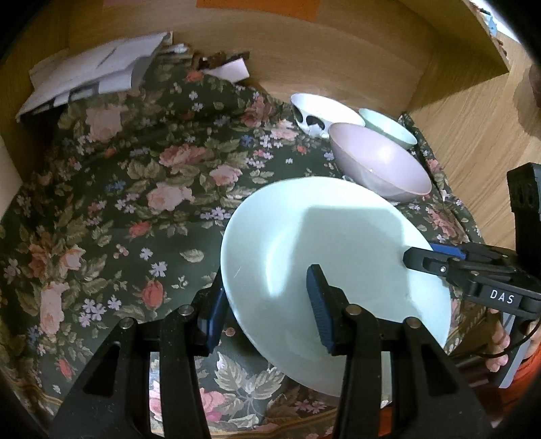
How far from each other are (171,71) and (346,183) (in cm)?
23.7

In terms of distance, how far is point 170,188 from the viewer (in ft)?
0.647

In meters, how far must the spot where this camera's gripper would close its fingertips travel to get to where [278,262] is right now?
0.008

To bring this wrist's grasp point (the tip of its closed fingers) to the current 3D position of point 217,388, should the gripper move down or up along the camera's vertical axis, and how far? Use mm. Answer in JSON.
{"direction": "down", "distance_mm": 79}

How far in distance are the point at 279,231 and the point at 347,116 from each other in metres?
0.329

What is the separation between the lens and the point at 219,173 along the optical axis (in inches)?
8.78

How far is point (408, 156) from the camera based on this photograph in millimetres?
257

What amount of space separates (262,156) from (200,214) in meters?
0.119

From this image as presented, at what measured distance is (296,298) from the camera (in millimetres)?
118

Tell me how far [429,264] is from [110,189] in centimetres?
31.3

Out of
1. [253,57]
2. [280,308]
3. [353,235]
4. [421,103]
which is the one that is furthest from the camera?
[421,103]

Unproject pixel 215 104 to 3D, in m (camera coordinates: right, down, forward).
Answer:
(-0.074, -0.154, 0.244)

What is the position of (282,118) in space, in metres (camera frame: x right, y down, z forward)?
(0.023, -0.183, 0.353)

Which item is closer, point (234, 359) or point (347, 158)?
point (234, 359)

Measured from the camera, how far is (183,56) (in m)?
0.183

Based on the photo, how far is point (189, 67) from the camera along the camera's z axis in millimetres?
191

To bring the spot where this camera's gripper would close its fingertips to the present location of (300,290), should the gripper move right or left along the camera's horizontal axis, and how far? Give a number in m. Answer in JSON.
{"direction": "right", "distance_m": 0.019}

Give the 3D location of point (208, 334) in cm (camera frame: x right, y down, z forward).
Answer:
(-2.4, 4.5, 6.8)

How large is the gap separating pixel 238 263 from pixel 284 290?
33 mm

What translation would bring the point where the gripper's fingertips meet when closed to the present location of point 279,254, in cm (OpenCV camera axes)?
(0.6, -1.0, 0.7)

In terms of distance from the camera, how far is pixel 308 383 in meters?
0.068

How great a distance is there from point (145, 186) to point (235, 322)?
0.541ft

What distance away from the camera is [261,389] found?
103 millimetres

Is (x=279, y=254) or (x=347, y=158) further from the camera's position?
(x=347, y=158)

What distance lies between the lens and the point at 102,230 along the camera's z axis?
14.6cm

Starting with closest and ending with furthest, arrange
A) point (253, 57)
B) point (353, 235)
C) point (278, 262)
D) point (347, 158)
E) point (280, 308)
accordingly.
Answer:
point (280, 308) < point (278, 262) < point (353, 235) < point (347, 158) < point (253, 57)
